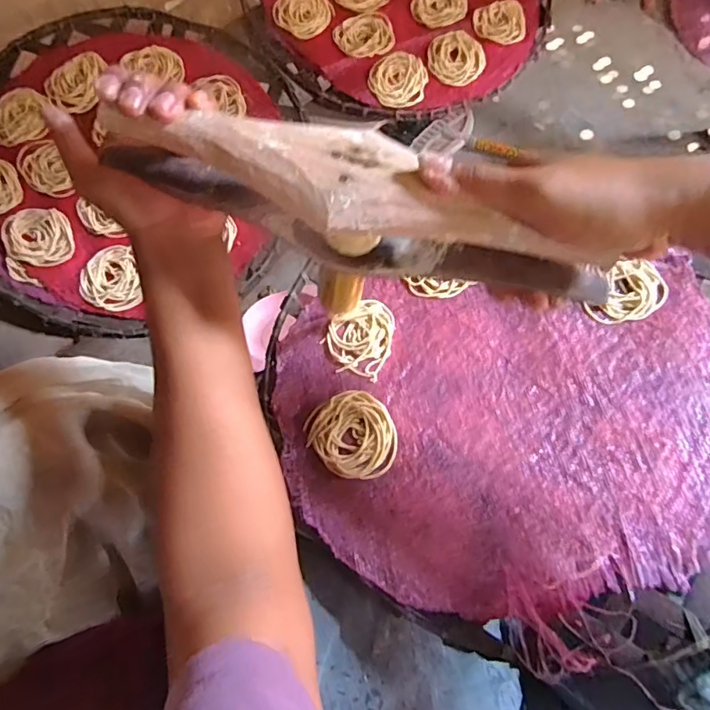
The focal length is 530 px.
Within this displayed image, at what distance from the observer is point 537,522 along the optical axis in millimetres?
384

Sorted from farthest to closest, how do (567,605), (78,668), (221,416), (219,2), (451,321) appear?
(219,2) → (78,668) → (451,321) → (567,605) → (221,416)

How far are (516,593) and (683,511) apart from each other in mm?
133

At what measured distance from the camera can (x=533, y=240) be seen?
0.275 metres

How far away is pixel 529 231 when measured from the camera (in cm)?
27.3

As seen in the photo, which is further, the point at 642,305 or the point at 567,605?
the point at 642,305

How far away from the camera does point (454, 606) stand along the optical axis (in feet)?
1.183

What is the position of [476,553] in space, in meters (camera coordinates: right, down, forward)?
(0.084, 0.138, 0.378)

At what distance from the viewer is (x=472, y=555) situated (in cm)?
37.7

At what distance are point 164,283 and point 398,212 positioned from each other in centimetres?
15.4

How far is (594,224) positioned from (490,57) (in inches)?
19.73

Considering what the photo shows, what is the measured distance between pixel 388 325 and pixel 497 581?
0.211 m

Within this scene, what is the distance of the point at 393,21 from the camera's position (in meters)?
0.655

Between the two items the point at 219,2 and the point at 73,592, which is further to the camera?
the point at 219,2

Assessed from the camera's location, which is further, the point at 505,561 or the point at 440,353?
the point at 440,353

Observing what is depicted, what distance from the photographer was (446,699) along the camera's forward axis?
0.430 meters

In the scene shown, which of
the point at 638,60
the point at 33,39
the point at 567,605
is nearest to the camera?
the point at 567,605

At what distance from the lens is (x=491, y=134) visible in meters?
1.085

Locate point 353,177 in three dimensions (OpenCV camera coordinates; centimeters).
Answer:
(-0.1, -9.4, 27.6)

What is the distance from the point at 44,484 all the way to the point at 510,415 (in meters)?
0.379

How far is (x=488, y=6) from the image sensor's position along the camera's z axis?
662 mm

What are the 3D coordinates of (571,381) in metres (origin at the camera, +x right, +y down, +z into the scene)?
(0.172, 0.020, 0.431)

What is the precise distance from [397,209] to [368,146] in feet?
0.144
